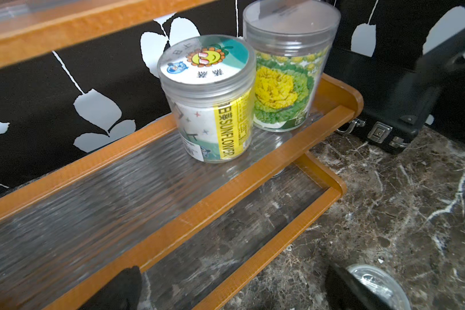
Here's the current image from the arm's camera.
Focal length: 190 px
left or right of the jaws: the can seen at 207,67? left
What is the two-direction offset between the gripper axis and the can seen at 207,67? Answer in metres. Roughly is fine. left by 0.02; up by 0.08
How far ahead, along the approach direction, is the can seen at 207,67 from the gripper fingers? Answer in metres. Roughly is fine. 0.10
